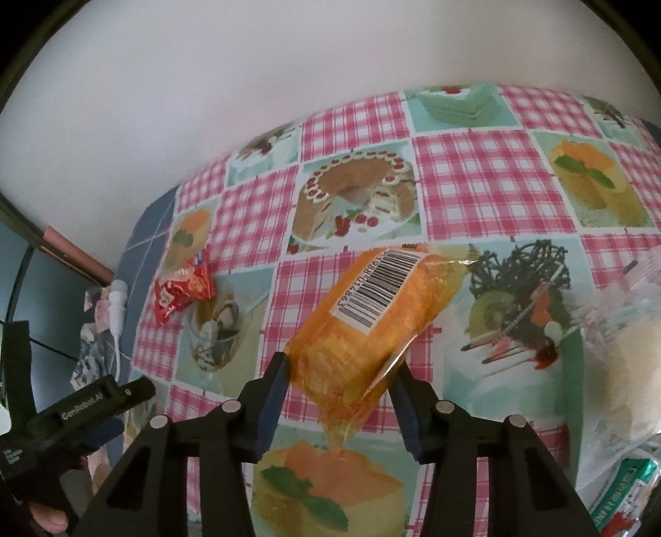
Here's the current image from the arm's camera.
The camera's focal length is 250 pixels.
whether the surface at (299, 253) is farther from the viewer than the surface at (455, 238)
Write 1 for yes and 0 for no.

1

Say the depth of the surface at (300, 311).

0.186 meters

How far does the surface at (245, 155) lie from the point of view of this shot?

0.296 meters

Between the surface at (425, 191) and the surface at (497, 240), which is further from where the shot was taken?

The surface at (425, 191)

